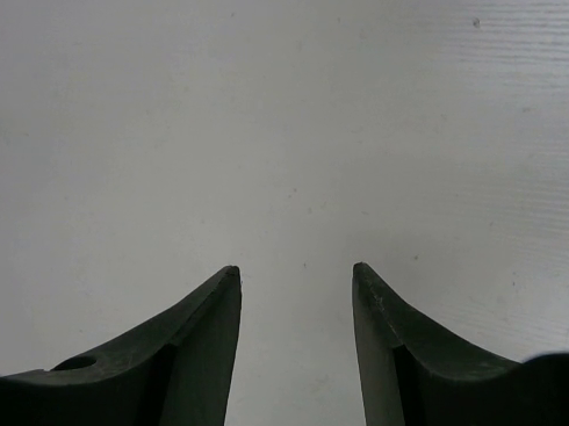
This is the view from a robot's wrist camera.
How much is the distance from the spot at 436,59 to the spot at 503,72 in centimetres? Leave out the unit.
4.1
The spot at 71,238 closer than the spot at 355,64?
No.
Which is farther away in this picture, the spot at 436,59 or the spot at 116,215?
spot at 116,215
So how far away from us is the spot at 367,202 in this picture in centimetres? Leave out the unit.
31.9
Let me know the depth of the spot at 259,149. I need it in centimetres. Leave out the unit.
35.2
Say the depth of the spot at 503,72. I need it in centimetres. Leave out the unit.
26.2
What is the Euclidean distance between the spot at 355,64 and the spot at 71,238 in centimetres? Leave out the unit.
34.3
